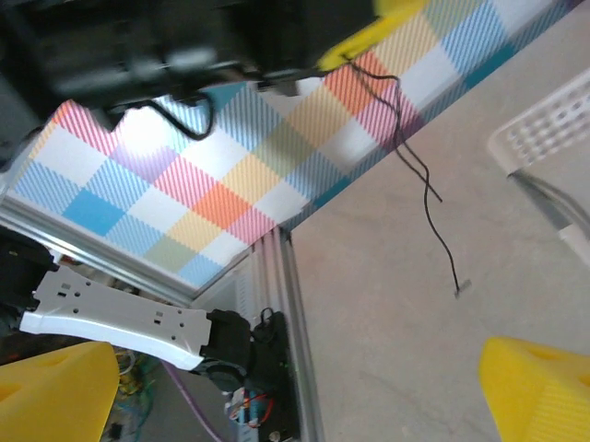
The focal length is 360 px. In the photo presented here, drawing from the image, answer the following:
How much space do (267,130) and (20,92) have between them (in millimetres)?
470

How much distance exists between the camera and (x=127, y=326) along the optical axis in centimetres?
40.5

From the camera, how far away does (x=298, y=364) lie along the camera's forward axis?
520mm

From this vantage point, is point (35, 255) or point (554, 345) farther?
point (35, 255)

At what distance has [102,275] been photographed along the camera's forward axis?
0.773 m

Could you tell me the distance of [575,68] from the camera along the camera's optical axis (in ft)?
1.504

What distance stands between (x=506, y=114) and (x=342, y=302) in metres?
0.349

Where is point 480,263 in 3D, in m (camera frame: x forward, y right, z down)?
(0.413, 0.218, 0.048)

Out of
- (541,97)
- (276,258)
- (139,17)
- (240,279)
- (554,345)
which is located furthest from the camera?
(240,279)

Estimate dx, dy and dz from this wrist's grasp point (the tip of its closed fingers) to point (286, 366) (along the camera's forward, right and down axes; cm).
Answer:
(43.5, -0.8, 17.7)

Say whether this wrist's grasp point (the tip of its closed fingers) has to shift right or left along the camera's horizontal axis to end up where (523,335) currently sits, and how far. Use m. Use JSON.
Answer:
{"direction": "right", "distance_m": 0.222}

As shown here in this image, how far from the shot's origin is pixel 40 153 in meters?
0.610

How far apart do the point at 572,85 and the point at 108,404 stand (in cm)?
45.7

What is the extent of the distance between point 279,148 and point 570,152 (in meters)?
0.425

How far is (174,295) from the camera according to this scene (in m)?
0.837

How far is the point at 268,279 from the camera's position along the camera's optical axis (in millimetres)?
693

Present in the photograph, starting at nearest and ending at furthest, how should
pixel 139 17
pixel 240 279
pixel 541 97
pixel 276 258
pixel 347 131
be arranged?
pixel 139 17 → pixel 541 97 → pixel 347 131 → pixel 276 258 → pixel 240 279

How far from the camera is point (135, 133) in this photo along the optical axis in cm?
60.9

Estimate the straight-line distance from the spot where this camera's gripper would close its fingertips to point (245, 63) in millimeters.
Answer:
137

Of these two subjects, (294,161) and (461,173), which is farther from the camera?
(294,161)

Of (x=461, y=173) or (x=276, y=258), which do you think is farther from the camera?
(x=276, y=258)

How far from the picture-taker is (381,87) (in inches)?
23.97

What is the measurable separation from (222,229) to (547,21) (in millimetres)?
675

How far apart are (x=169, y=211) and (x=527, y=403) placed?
707 mm

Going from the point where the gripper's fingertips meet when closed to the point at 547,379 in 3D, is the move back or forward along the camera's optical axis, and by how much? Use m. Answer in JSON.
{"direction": "back", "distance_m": 0.023}

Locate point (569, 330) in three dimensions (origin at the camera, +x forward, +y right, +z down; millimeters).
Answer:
(322, 250, 97)

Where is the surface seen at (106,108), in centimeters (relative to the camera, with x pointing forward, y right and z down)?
(20.8, -10.6, -6.6)
